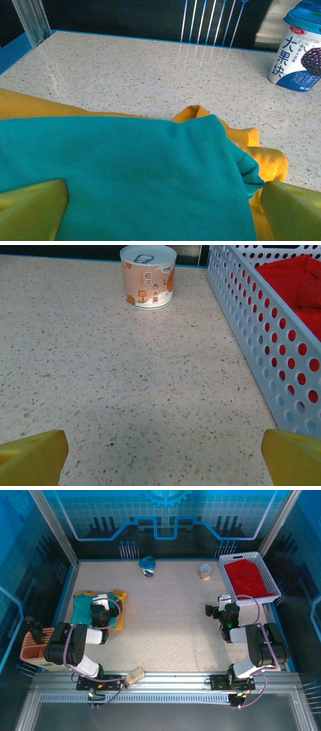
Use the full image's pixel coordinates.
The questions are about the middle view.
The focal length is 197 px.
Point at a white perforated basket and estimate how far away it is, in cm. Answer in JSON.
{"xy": [265, 330], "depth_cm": 18.0}
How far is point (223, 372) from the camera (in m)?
0.210
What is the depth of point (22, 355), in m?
0.217
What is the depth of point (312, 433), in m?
0.132
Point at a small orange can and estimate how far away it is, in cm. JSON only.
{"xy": [148, 276], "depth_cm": 24.6}
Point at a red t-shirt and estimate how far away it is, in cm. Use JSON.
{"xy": [296, 282], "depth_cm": 28.5}
